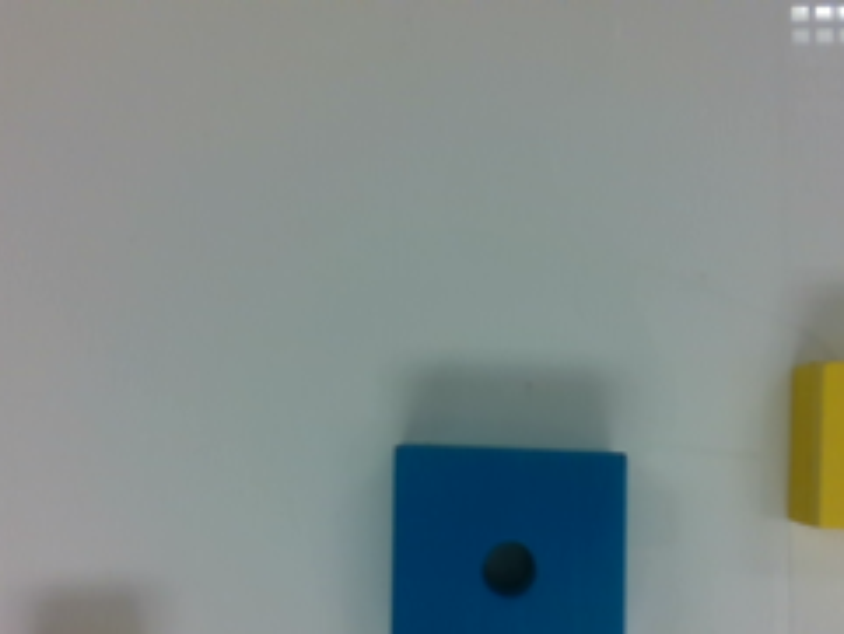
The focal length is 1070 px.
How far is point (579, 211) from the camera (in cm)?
34.5
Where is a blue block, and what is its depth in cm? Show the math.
Position in the image: (509, 534)
Edges: (393, 563), (620, 571)
Span in the image = √((620 - 393)² + (571 - 563)²) = 227 px
Physical span ≈ 6.7 cm
Depth = focal length × physical span / span in the image = 1070 × 6.7 / 227 = 31.6 cm
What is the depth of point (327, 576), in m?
0.344
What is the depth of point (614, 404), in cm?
34.5
